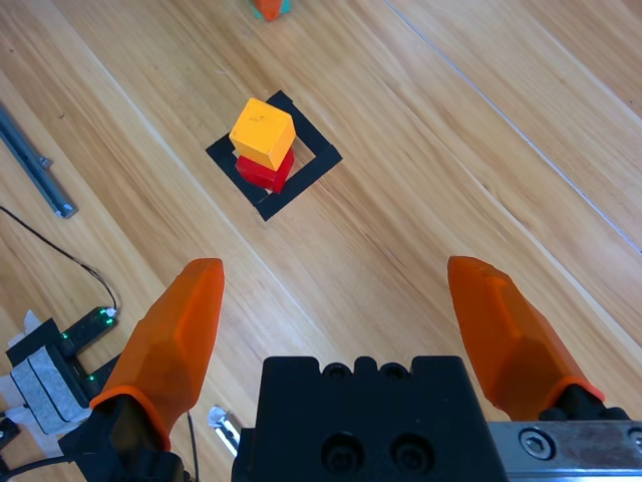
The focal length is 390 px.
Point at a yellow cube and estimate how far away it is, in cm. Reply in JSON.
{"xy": [262, 136], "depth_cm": 32.7}
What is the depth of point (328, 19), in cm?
42.8
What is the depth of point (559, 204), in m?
0.386
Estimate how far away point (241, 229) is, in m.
0.398
